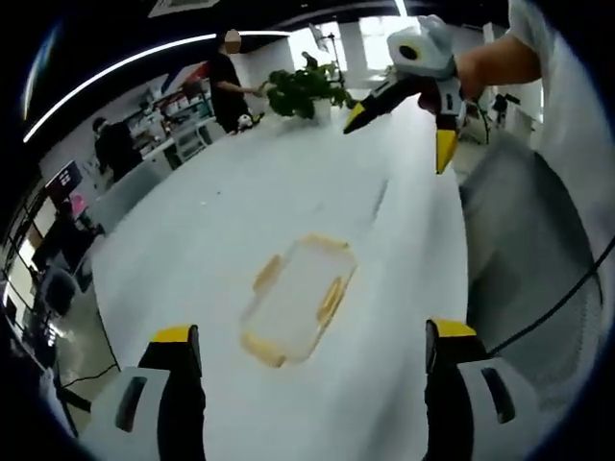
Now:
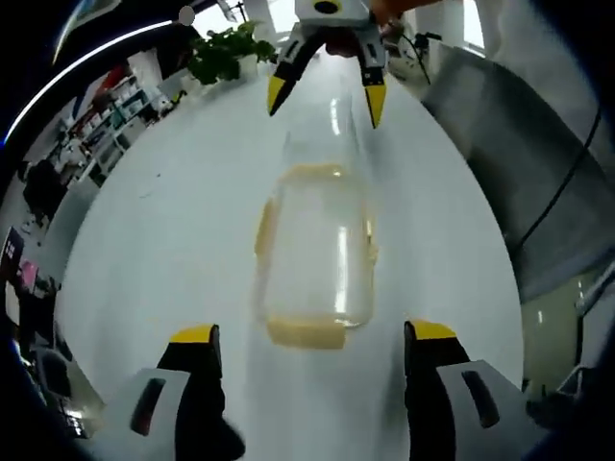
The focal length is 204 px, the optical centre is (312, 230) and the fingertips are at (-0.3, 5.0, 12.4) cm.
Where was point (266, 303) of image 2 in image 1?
[248, 325]
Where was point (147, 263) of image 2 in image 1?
[186, 258]
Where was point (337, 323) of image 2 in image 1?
[282, 355]
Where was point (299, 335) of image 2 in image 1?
[258, 352]
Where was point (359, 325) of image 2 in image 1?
[296, 360]
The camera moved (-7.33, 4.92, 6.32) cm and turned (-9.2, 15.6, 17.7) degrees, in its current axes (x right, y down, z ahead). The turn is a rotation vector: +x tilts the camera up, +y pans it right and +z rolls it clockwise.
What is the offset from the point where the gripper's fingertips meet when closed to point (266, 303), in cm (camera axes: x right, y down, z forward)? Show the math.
Same point in image 1: (248, 325)
Lens distortion: noticeable, but triangulation still works here
With the camera's turn undone = (248, 325) rotated by (9.2, -15.6, -17.7) degrees = (218, 319)
Shift in x = 218 - 266 = -48 px
Pixels from centre = 218 - 312 = -94 px
Depth = (focal length * move right - pixels from centre * move ahead) / shift = (204 * (-7.33) - (-94) * 6.32) / (-48) = (-1495.32 - (-594.08)) / (-48) = -901.24 / (-48) = 18.8 cm
Right of the camera: about -4.5 cm
Down from the camera: about 7.2 cm
Offset = (right, down, depth) - fingertips = (-4.5, 7.2, 18.8) - (-0.3, 5.0, 12.4) = (-4.2, 2.2, 6.4) cm
If I closed now, would that point be between the fingertips? no
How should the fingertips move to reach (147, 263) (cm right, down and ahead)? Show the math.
Same point in image 1: (186, 258)
Lens distortion: too large to triangulate
Estimated depth: about 22.9 cm
Right of the camera: about -24.8 cm
Down from the camera: about 4.9 cm
Offset = (right, down, depth) - fingertips = (-24.8, 4.9, 22.9) - (-0.3, 5.0, 12.4) = (-24.5, -0.1, 10.5) cm
If I closed now, would that point be between the fingertips? no
